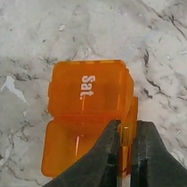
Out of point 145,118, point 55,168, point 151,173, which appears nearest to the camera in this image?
point 151,173

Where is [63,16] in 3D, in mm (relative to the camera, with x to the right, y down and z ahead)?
(-17, -45, 210)

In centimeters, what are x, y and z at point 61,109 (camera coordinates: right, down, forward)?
(-1.5, 0.8, 17.3)

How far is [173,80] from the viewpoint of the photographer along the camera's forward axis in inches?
7.76

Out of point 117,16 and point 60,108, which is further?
point 117,16

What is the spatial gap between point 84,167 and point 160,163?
0.021 meters

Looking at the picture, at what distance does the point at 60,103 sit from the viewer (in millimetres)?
175

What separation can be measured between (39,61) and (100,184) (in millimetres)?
131

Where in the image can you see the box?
(90, 89)

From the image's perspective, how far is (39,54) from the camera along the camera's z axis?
20.5 cm

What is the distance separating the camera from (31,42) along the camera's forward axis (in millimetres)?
207

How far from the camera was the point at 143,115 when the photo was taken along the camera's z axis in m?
0.193

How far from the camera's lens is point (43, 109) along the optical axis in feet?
0.647

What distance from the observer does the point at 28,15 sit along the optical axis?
21.1 centimetres

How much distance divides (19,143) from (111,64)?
6.6cm

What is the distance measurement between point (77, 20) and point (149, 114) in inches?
2.72

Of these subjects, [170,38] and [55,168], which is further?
[170,38]

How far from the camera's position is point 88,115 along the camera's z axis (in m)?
0.169
